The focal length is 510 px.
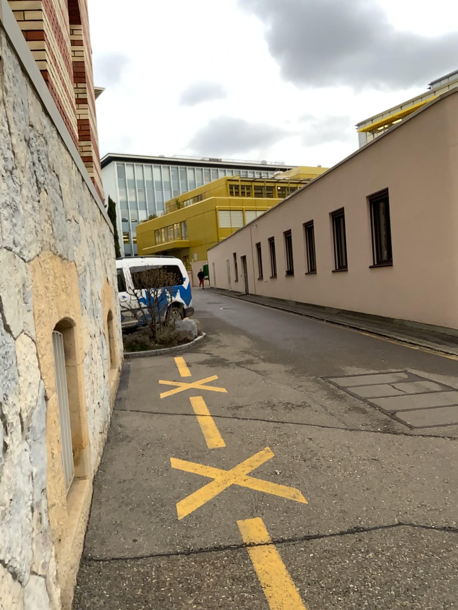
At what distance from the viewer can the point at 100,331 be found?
4.97m

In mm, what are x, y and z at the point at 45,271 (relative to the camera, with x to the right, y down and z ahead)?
(-863, -126, 2408)

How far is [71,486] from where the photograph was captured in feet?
9.78

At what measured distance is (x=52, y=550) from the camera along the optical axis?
1.99m

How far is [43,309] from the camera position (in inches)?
89.1

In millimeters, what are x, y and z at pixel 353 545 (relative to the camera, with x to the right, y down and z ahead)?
(641, 1269, 2611)

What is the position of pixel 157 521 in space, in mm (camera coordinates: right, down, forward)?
(-405, 1286, 2930)

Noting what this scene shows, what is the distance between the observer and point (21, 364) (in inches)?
66.7

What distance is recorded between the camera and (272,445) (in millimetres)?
4129

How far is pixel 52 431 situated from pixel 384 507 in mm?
1980

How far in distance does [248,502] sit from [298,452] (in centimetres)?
91

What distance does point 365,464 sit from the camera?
3.64m

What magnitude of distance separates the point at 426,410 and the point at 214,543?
2.95 meters

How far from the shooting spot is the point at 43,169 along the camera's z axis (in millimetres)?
2449

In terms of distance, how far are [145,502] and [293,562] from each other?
3.50 feet

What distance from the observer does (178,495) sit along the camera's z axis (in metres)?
3.23
